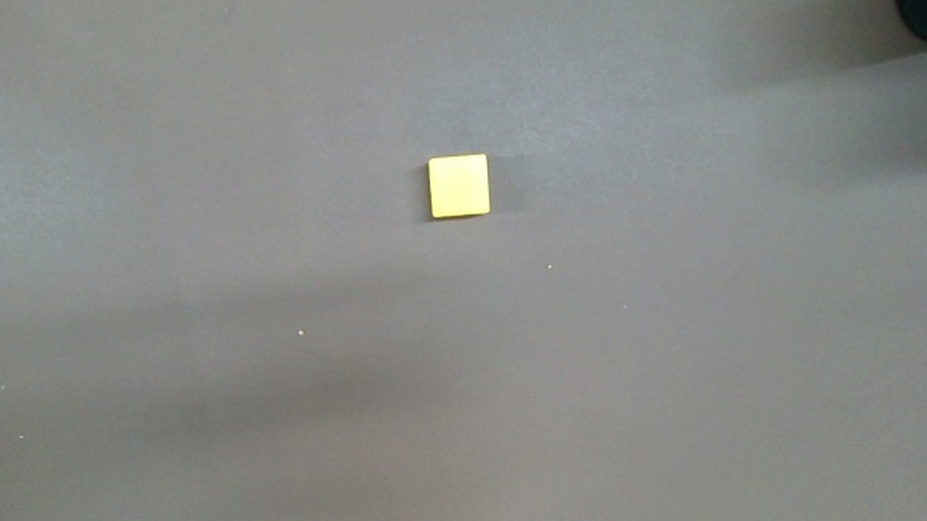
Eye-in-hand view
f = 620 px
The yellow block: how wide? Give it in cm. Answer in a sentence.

Side to side, the width of the yellow block is about 4.9 cm.

